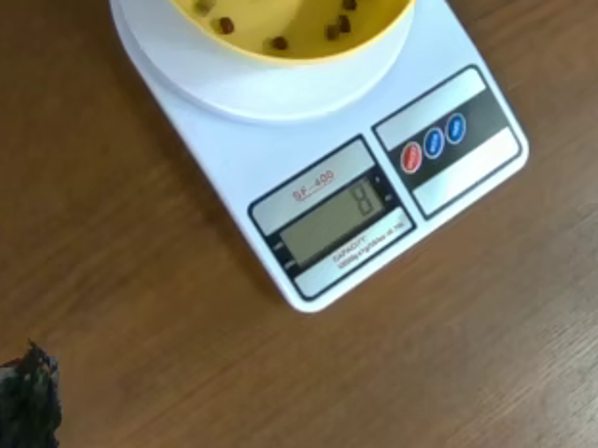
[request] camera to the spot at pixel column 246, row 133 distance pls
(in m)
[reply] about 0.298 metres
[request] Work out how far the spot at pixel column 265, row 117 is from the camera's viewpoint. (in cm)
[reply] about 28.9 centimetres
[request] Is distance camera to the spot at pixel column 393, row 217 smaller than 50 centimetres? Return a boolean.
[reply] true
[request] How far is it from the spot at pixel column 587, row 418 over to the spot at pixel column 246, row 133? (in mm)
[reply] about 242 millimetres
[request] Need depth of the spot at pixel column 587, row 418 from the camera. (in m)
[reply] about 0.338 metres
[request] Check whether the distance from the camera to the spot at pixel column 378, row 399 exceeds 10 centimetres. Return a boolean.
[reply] true
